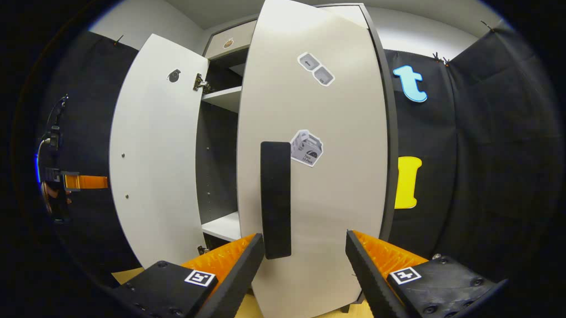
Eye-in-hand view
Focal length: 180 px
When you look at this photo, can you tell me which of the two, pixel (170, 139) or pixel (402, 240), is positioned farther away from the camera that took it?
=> pixel (402, 240)
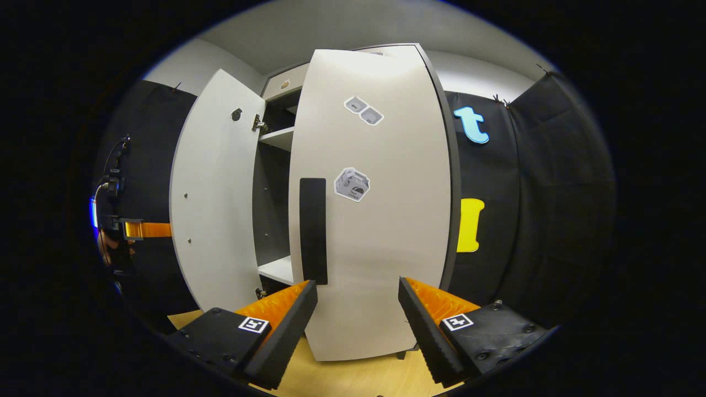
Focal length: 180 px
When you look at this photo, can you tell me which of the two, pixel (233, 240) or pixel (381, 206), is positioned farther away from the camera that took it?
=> pixel (233, 240)
